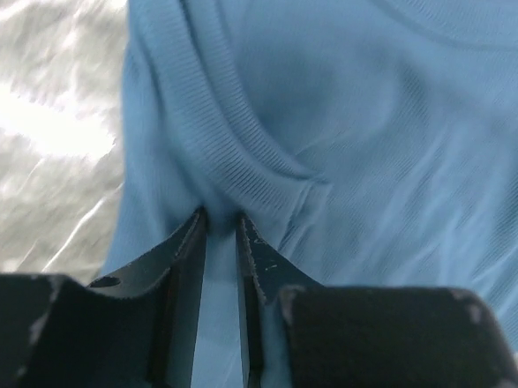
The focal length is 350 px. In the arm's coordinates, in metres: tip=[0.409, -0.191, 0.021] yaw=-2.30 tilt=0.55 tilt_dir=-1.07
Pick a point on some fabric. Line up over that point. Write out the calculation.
Fabric: pixel (334, 103)
Spot straight below the gripper: (218, 214)
Gap right in the picture ≈ 0.049 m
Gap up in the picture ≈ 0.048 m
Picture right, in the arm's axes = (cos(yaw), sin(yaw)) = (cos(-2.30), sin(-2.30)) = (-0.666, -0.746)
Picture up, in the arm's axes = (-sin(yaw), cos(yaw)) = (0.746, -0.666)
Move = gap right × picture right + gap up × picture up = 0.049 × (-0.666, -0.746) + 0.048 × (0.746, -0.666) = (0.003, -0.069) m
New position = tip + move = (0.409, -0.191) + (0.003, -0.069) = (0.412, -0.260) m
Length of the move = √(0.003² + (-0.069)²) = 0.069 m
Lined up before moving (within 0.02 m)? 0.069 ≥ 0.02, so no
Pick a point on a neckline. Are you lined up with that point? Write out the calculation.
Neckline: pixel (460, 15)
Spot straight below the gripper: (218, 214)
Gap right in the picture ≈ 0.098 m
Gap up in the picture ≈ 0.084 m
Picture right, in the arm's axes = (cos(yaw), sin(yaw)) = (cos(-2.30), sin(-2.30)) = (-0.666, -0.746)
Picture up, in the arm's axes = (-sin(yaw), cos(yaw)) = (0.746, -0.666)
Move = gap right × picture right + gap up × picture up = 0.098 × (-0.666, -0.746) + 0.084 × (0.746, -0.666) = (-0.003, -0.129) m
New position = tip + move = (0.409, -0.191) + (-0.003, -0.129) = (0.406, -0.320) m
Length of the move = √((-0.003)² + (-0.129)²) = 0.129 m
Lined up (within 0.02 m)? 0.129 ≥ 0.02, so no
